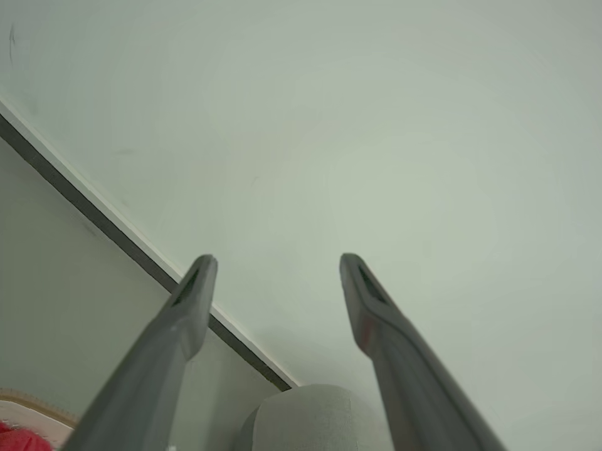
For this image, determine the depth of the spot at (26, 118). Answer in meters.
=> 0.492 meters
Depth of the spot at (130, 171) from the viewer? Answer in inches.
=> 22.3 inches
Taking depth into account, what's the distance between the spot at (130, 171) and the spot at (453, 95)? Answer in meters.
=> 0.599 meters
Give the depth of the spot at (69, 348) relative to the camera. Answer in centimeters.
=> 45.5 centimeters
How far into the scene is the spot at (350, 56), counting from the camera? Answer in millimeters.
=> 484 millimeters
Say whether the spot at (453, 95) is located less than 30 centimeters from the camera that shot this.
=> no
